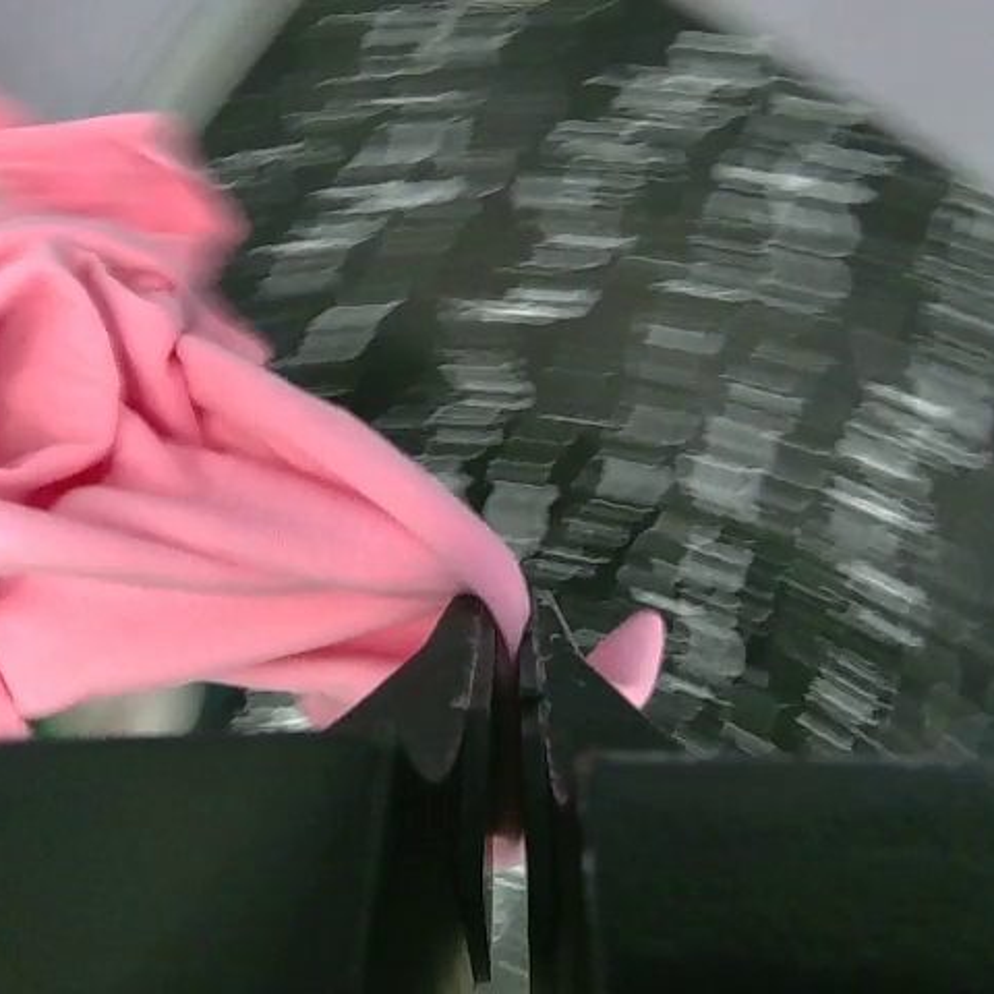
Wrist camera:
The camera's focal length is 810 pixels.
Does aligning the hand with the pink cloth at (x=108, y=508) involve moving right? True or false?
false

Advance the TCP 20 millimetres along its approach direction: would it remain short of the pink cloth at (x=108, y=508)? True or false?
false

